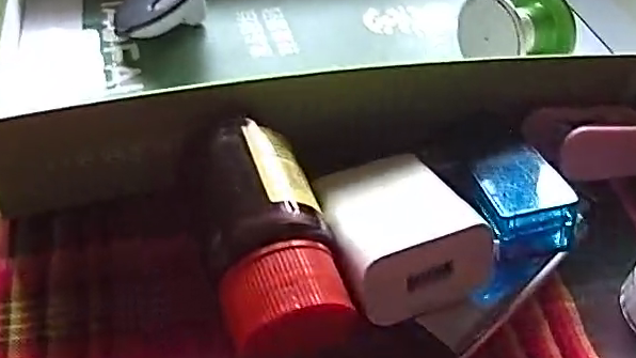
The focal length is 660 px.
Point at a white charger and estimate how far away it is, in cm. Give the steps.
Location: (414, 236)
Edge pixels: (341, 258), (474, 210)
Span in the image = sqrt((474 - 341)^2 + (258 - 210)^2) = 141 px
True span ≈ 3.2 cm
Distance from the camera = focal length * true span / span in the image = 660 * 3.2 / 141 = 15.0 cm
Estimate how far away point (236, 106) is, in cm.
16.1
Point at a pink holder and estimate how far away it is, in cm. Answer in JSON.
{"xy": [601, 140], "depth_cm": 19.0}
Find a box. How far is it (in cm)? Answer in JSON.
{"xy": [318, 124], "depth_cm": 17.6}
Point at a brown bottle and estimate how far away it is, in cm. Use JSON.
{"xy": [270, 231], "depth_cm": 13.9}
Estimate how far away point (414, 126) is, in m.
0.19
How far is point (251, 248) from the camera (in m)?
0.14
